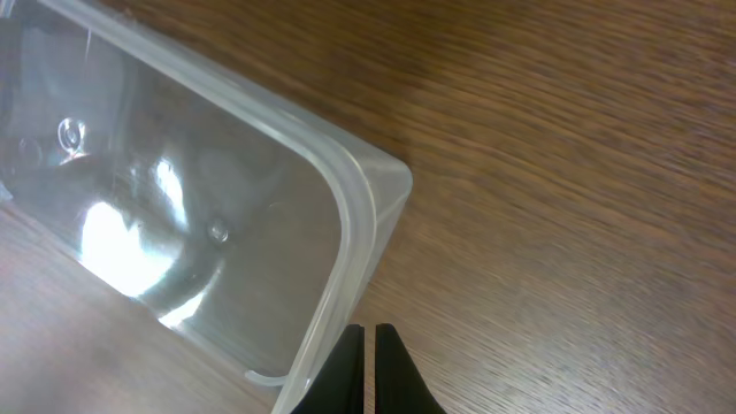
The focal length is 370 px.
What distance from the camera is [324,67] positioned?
0.175 m

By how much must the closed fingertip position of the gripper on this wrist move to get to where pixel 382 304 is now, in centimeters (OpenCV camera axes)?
(0.9, 1.4, 9.0)

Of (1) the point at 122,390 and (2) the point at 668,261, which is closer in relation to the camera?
(2) the point at 668,261

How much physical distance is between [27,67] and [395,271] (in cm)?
26.7

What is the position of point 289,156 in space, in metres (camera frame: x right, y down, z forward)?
(-0.037, -0.024, 0.185)

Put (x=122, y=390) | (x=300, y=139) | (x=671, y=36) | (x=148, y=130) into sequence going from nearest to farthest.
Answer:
1. (x=671, y=36)
2. (x=300, y=139)
3. (x=148, y=130)
4. (x=122, y=390)

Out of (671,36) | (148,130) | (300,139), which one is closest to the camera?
(671,36)

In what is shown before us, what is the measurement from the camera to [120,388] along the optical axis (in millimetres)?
264

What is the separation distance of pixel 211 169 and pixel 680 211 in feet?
0.698

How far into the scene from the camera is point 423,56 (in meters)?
0.160

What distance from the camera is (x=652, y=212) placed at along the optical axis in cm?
14.2

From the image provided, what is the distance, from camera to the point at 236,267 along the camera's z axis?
0.690 ft

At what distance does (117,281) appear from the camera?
24.5 cm

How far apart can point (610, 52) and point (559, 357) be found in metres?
0.126

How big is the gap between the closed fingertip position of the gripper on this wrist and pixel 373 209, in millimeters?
86

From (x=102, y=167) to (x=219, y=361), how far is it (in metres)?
0.140

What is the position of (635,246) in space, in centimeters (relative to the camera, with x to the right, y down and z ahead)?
(10.6, 1.6, 14.5)

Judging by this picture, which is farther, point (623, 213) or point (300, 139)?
point (300, 139)

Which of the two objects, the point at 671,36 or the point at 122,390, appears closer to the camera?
the point at 671,36

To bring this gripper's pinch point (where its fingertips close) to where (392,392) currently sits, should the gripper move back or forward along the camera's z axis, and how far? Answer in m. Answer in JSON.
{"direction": "back", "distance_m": 0.034}

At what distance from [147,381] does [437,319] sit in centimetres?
20.8

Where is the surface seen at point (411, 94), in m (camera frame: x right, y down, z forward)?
(0.020, -0.049, 0.164)

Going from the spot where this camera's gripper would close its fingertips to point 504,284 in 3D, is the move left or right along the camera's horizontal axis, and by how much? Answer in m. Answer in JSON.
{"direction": "right", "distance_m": 0.062}

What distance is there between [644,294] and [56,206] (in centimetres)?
34.0

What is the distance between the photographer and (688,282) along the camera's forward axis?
14.2 cm

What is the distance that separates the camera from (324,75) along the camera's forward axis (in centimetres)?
17.6

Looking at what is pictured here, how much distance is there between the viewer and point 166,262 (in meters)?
0.227
